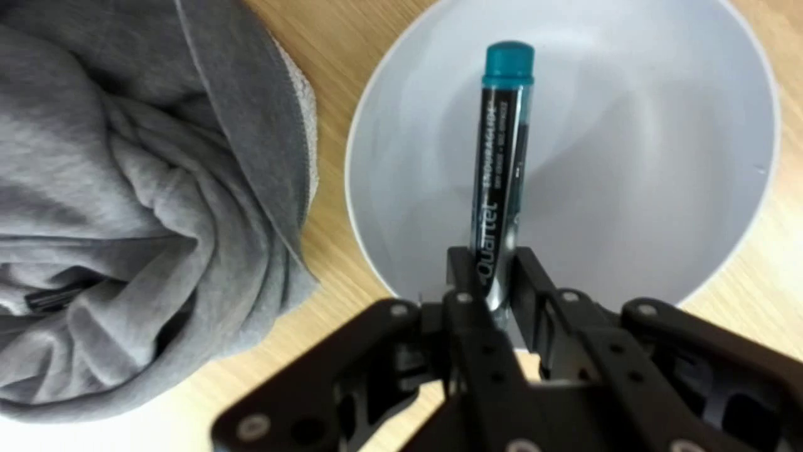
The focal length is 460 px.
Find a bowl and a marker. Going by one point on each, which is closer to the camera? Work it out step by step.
Bowl: at (622, 175), depth ≈ 24.1 cm
Marker: at (500, 172), depth ≈ 14.5 cm
Compare the depths: 14.5 < 24.1
Closer: marker
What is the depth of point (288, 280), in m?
0.243
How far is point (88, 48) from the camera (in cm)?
22.1
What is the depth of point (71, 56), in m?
0.204
